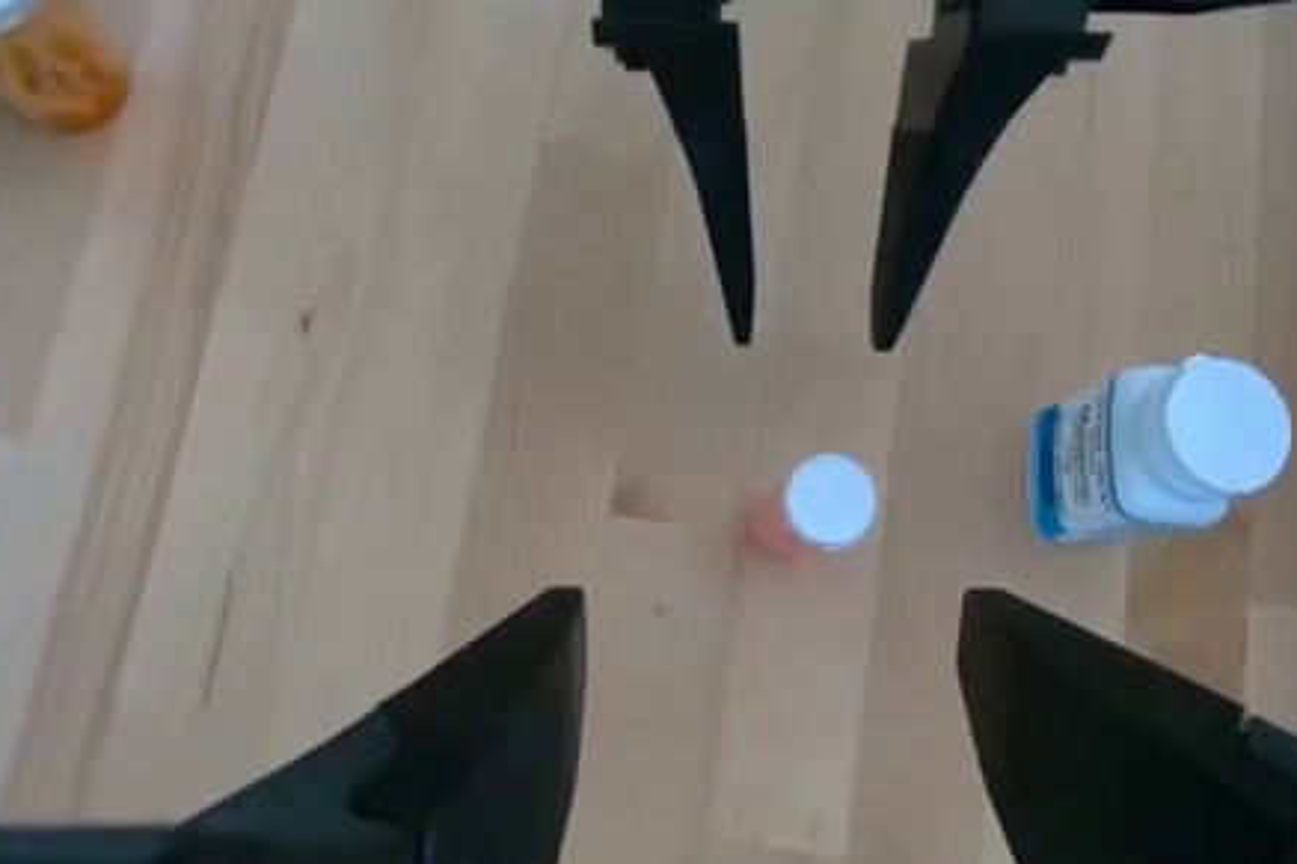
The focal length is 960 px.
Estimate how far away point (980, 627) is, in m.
0.102
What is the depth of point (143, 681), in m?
0.295
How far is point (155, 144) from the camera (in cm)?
32.7
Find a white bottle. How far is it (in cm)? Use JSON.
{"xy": [1164, 443], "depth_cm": 26.7}
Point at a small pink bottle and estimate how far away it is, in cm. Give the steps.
Location: (814, 518)
Opposite edges: (786, 484), (842, 550)
Size in pixels = sqrt((842 - 786)**2 + (550 - 484)**2) = 87 px
Physical size ~ 2.4 cm
Depth = focal length * physical size / size in pixels = 960 * 2.4 / 87 = 26.5 cm
